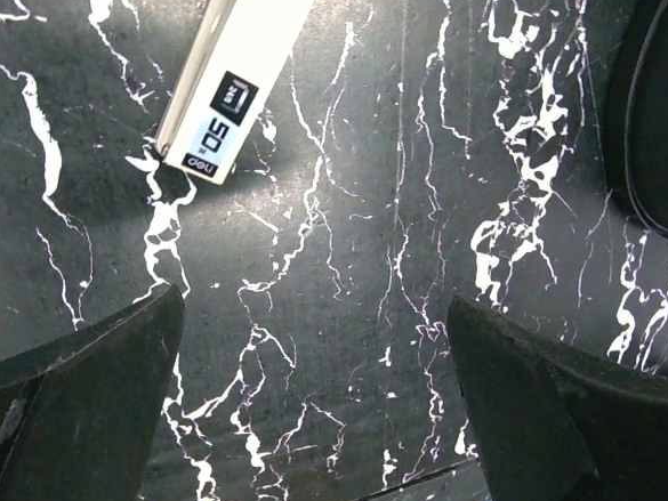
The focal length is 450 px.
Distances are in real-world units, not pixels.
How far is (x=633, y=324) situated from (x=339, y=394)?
261mm

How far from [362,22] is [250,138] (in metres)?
0.07

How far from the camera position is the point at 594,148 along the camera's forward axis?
281 mm

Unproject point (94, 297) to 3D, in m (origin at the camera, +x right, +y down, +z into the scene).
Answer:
(-0.114, 0.022, 0.207)

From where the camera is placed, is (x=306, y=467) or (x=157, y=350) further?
(x=306, y=467)

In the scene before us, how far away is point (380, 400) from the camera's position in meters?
0.30

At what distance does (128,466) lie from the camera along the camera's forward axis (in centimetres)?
10.8

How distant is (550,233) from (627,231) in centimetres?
7.3

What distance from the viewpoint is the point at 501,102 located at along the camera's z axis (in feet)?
0.80

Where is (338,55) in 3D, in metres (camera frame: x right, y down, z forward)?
(0.002, -0.089, 0.202)

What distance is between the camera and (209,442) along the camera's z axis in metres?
0.27

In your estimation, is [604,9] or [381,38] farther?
[604,9]

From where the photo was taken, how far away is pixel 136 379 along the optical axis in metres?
0.11

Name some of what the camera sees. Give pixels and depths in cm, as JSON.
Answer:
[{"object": "stapler", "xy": [241, 72], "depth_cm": 15.1}]

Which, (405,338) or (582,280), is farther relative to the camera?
(582,280)

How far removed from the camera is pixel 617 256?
0.33 meters

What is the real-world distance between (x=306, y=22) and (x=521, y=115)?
0.13 meters

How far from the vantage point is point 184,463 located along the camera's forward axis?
267 millimetres
